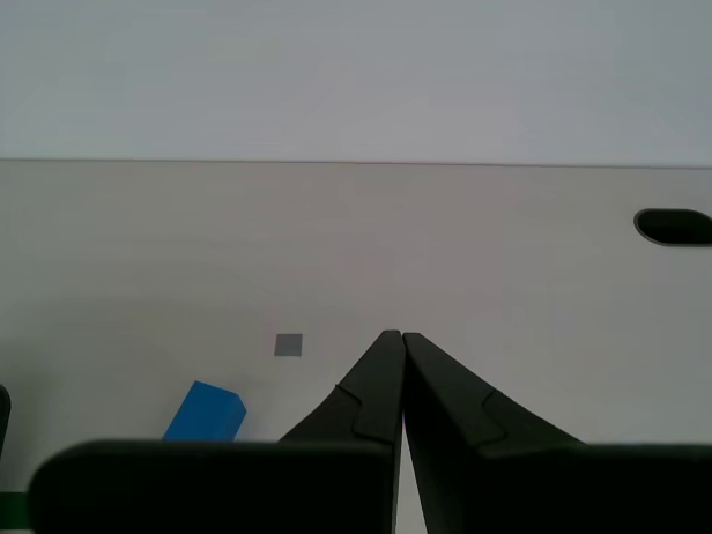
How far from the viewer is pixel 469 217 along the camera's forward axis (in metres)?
0.53

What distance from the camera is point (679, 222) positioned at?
20.54 inches

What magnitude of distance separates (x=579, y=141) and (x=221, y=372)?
20.07 inches

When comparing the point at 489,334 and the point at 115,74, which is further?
the point at 115,74

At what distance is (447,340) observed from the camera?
0.44 m

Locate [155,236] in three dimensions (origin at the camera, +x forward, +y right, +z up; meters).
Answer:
(0.520, -0.232, 0.035)

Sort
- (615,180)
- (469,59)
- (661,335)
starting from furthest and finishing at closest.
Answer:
(615,180)
(469,59)
(661,335)

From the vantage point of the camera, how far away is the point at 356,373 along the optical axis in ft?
0.26

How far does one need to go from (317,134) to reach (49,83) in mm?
317

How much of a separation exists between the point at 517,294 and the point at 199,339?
32.7 centimetres

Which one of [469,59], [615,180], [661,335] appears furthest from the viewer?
[615,180]

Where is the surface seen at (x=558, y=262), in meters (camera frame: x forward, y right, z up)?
(0.489, 0.224, 0.004)

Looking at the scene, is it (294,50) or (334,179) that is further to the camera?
(334,179)

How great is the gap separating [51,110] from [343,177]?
14.47 inches

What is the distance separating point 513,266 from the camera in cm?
48.8

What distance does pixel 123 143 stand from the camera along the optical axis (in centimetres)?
58.5

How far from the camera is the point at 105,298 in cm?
46.8

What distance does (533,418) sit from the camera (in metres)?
0.06

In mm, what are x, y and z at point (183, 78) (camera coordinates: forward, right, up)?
(516, -199, 218)

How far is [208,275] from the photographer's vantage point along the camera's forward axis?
0.49 m

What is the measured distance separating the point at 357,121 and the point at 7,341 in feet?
1.45

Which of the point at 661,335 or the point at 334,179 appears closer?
the point at 661,335

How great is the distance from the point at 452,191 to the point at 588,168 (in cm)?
19.3
